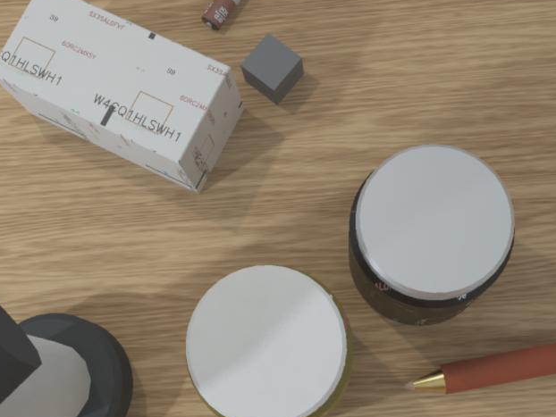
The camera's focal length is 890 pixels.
Camera-to-block located at x=273, y=69 range, in cm? Answer: The photo places the block located at x=273, y=69 at a depth of 56.2 cm.
Relative to the surface at x=290, y=335, how far back does the surface at x=553, y=112 sit, in cm? Answer: The range offset of the surface at x=553, y=112 beyond the surface at x=290, y=335 is 14.2 cm.
Quick one: depth of the jar located at x=429, y=234, in cm? Answer: The jar located at x=429, y=234 has a depth from the camera of 44.3 cm.
Of the two, the surface at x=82, y=20 and the surface at x=13, y=365, which one is farther back? Answer: Given the surface at x=82, y=20 and the surface at x=13, y=365, the farther one from the lens is the surface at x=82, y=20.
What's the distance between the block located at x=273, y=69 and the surface at x=223, y=310, in cm? Answer: The actual distance between the block located at x=273, y=69 and the surface at x=223, y=310 is close to 18.9 cm.
How far back from the lens is the surface at x=334, y=396, in cm? Answer: Relative to the camera, the surface at x=334, y=396 sits at a depth of 43.8 cm.
